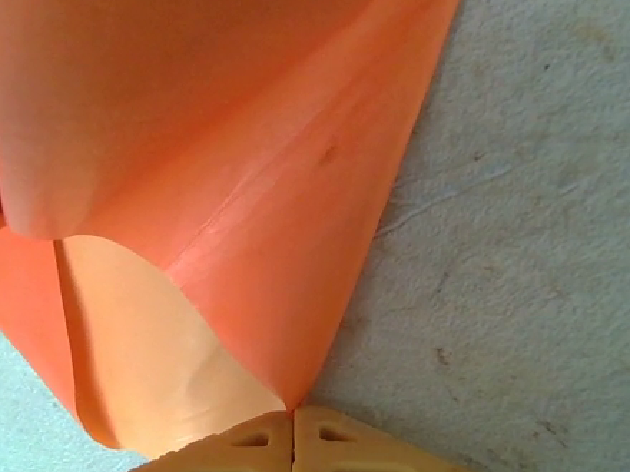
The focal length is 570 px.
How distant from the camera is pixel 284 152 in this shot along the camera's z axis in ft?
0.255

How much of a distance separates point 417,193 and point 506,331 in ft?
0.071

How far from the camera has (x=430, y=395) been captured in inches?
3.31

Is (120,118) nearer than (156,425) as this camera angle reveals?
Yes

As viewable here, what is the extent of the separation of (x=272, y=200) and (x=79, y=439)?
0.294 ft

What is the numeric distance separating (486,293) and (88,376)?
0.278 ft

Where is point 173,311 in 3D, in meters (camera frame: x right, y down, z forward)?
(-0.026, 0.014, 0.102)

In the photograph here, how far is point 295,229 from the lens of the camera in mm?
81

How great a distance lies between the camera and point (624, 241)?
0.217 ft

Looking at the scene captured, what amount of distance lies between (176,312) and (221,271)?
0.061ft

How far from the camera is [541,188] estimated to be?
69mm

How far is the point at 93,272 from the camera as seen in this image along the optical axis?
107mm

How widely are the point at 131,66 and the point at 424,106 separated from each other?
0.038 m

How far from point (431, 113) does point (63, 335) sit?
8.8 centimetres

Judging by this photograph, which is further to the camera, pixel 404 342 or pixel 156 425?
pixel 156 425

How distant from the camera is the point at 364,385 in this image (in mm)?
89

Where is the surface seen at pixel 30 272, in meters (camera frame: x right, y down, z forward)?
(-0.058, 0.007, 0.112)

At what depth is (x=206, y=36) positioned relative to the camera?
0.071 meters

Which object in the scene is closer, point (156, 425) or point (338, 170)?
point (338, 170)

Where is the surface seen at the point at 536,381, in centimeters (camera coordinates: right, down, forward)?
(2.9, 1.9, 7.6)

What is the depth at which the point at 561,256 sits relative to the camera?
0.070m
